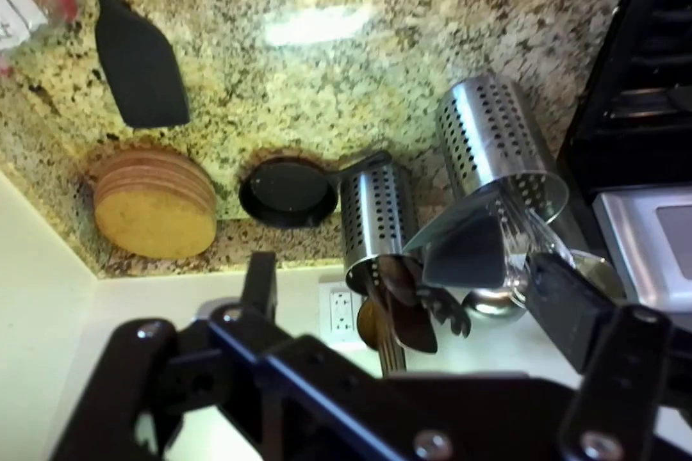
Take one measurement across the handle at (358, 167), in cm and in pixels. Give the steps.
Real size ≈ 10.4 cm
Opposite edges: (329, 180), (390, 154)
Apparent size = √((390 - 329)² + (180 - 154)²) = 66 px
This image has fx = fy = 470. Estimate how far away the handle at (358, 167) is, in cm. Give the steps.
Depth = focal length · real size / apparent size = 470 · 10.4 / 66 = 74.1 cm
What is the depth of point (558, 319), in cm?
14.2
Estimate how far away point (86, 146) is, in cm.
70.4
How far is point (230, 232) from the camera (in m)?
0.82
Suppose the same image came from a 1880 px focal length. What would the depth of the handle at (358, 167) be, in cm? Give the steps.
Depth = focal length · real size / apparent size = 1880 · 10.4 / 66 = 296.2 cm
